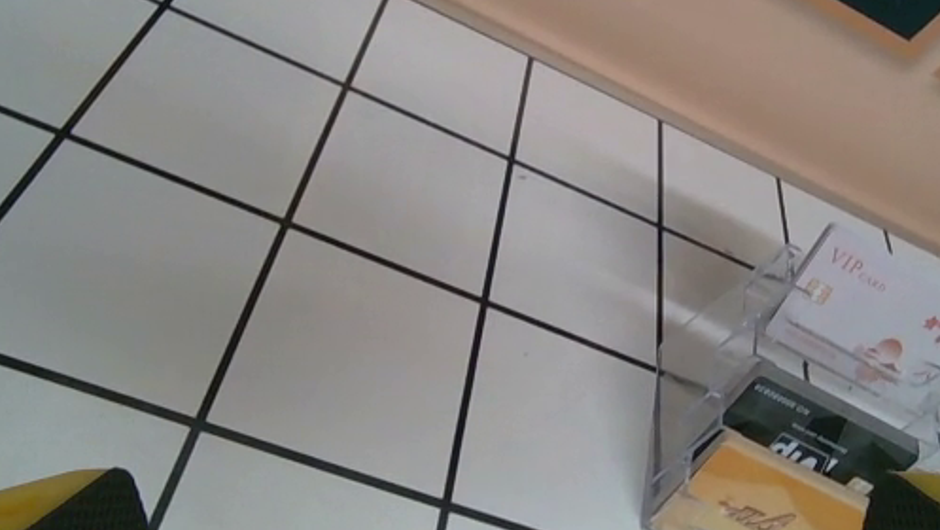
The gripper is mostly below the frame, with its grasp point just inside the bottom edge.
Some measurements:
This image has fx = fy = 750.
[request] Is the target, the white VIP card at (861, 315), left or right of where the fingers are?
[reply] Easy: right.
[request] How far does the hand need to go straight ahead to be even with the white VIP card at (861, 315)? (in inches) Roughly is fine.
[reply] Approx. 8 inches.
